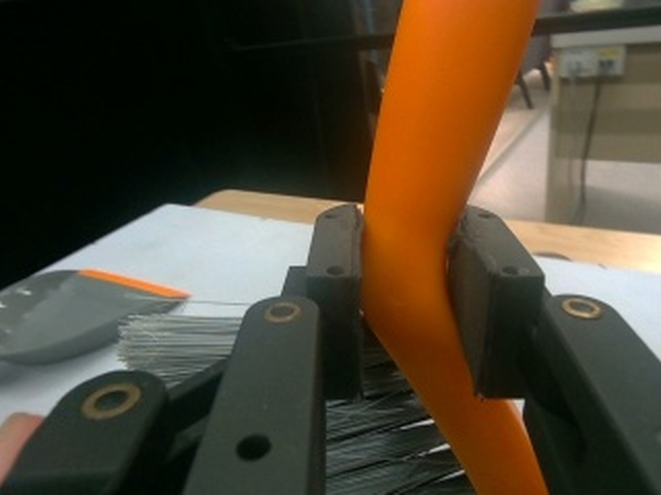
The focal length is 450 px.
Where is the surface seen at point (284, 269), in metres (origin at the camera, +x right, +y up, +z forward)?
(-0.048, -0.023, 0.479)

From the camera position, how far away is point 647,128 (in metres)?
1.217

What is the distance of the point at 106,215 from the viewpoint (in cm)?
121.5

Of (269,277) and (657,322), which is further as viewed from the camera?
(269,277)

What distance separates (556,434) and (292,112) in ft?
5.071

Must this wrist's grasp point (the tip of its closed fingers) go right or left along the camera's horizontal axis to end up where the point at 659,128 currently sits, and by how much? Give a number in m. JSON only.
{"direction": "right", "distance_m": 0.921}

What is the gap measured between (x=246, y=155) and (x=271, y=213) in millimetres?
960

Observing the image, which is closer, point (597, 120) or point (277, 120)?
point (597, 120)

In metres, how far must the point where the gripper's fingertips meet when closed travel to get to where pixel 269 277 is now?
0.367

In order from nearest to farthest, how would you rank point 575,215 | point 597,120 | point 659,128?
point 659,128 → point 597,120 → point 575,215

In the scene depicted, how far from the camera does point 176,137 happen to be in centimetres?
138.4

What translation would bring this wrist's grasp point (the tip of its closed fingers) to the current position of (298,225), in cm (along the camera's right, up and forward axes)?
(-5.7, 3.3, 45.2)

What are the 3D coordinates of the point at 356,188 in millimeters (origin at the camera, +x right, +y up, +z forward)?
(99, 219, 1675)

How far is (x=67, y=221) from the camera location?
1.134 meters

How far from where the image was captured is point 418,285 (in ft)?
0.294

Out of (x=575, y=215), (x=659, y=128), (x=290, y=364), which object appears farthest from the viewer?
(x=575, y=215)

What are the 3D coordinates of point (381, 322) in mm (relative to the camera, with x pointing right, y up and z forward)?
(11, -16, 95)

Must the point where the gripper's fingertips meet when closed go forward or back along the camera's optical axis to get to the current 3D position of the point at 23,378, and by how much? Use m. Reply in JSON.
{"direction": "forward", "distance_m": 0.289}

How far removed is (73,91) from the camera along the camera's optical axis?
1.121 meters

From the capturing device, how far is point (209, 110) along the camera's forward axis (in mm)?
1484

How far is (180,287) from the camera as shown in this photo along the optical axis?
1.594 ft

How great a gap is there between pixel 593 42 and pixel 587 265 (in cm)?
117.9

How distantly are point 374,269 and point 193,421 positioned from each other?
0.141 feet

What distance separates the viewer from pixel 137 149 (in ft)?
4.187

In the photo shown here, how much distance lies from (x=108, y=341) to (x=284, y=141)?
122.4 centimetres

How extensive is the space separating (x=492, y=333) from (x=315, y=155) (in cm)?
156.6

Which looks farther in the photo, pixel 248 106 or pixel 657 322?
pixel 248 106
